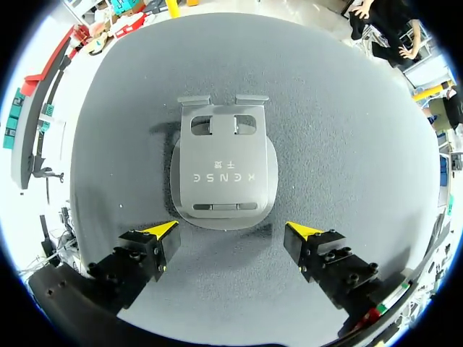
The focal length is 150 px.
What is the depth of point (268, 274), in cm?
11.4
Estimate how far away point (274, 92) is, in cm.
11.9
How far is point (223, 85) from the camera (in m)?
0.118
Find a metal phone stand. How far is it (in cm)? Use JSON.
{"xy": [224, 148], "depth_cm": 9.9}
